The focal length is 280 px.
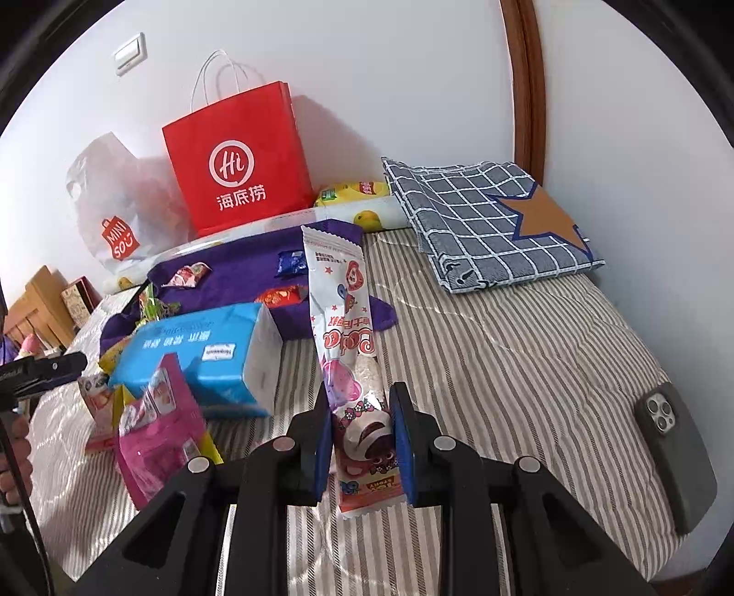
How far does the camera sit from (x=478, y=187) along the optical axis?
0.412 m

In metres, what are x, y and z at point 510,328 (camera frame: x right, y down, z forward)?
(0.142, 0.009, 0.245)

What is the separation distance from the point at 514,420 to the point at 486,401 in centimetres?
2.7

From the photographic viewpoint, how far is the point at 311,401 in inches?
8.40

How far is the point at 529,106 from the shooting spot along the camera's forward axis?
375mm

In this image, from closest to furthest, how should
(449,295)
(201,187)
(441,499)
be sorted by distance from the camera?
(441,499), (449,295), (201,187)

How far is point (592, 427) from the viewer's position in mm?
152

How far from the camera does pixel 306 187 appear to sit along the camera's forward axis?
1.484 ft

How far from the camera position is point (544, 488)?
0.051m

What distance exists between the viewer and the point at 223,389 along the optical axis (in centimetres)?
17.3

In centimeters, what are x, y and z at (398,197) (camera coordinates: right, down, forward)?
(5.7, -19.2, 41.6)

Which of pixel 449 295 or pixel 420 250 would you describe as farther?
pixel 420 250

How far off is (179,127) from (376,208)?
1.226 ft

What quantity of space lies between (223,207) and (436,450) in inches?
19.99

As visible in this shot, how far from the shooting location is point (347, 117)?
0.437m

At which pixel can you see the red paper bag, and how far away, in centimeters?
[238, 161], 37.9 centimeters

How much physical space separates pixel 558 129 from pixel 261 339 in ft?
2.009

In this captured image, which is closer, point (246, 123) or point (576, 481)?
point (576, 481)
